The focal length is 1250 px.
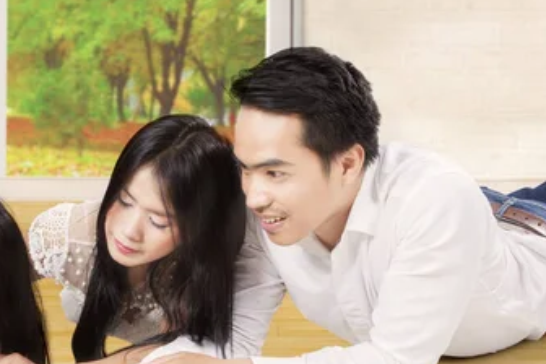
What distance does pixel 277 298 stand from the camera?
7.32ft

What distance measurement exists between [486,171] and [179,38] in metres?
2.47

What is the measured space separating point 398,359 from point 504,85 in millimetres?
3132

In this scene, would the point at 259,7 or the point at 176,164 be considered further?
the point at 259,7

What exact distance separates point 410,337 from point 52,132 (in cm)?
550

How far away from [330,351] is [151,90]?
524cm

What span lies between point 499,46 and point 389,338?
3.17 meters

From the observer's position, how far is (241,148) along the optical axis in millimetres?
1913

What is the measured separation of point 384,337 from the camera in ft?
6.42

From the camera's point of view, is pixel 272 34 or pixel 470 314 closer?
pixel 470 314

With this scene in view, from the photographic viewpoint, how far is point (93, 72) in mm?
7107

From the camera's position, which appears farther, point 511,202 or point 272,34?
point 272,34

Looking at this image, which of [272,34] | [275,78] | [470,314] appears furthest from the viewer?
[272,34]

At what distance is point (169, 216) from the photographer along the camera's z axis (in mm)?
1980

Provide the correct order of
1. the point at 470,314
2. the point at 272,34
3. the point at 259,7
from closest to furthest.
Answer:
the point at 470,314
the point at 272,34
the point at 259,7

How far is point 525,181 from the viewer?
4.78m

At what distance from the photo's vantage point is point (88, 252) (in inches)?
88.5

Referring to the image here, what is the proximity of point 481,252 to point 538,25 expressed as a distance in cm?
307

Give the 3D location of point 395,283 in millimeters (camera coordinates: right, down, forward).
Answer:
(190, 158, 1953)

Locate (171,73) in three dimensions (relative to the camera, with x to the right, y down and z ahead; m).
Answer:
(-0.57, -0.61, 7.03)

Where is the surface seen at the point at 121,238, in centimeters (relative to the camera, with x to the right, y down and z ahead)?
(-24, 9, 198)

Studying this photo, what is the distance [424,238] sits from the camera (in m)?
1.95

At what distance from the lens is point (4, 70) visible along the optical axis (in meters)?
4.95
